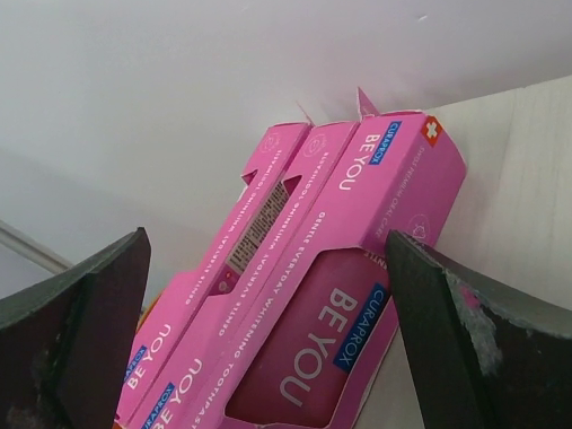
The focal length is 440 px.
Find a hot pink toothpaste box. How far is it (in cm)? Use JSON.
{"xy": [289, 383], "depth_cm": 14.3}
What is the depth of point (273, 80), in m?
0.265
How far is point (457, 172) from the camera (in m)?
0.179
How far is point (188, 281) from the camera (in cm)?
20.1
